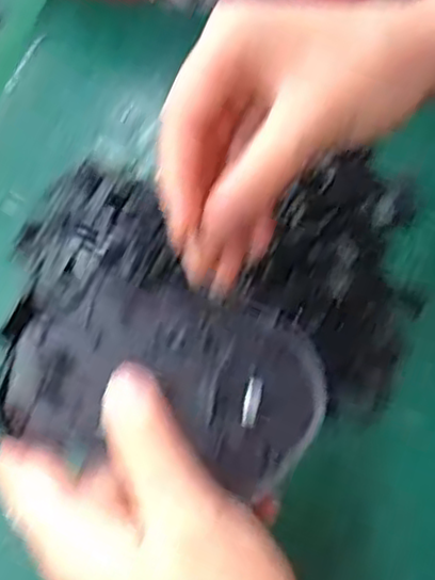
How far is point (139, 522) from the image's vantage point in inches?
9.52

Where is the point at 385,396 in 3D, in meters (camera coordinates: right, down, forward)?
(0.075, 0.047, 0.350)

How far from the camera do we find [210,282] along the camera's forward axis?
280 mm

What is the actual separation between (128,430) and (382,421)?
0.14 metres

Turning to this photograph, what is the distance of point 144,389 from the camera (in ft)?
0.85

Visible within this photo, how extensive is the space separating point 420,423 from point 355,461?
34mm

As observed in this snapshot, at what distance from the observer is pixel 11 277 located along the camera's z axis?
37.1 cm

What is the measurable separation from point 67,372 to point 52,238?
124mm

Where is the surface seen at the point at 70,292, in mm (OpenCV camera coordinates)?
(-73, 1, 365)

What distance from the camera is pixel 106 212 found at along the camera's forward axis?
38.0 cm

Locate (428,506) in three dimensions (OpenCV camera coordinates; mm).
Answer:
(89, 91, 336)

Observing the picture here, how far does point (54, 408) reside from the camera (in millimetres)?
265

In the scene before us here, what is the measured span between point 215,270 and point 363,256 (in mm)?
124

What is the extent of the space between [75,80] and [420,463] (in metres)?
0.29

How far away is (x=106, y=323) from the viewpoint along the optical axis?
284 mm

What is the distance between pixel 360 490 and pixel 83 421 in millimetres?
139

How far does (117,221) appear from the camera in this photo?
376 millimetres

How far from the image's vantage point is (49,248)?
0.38m
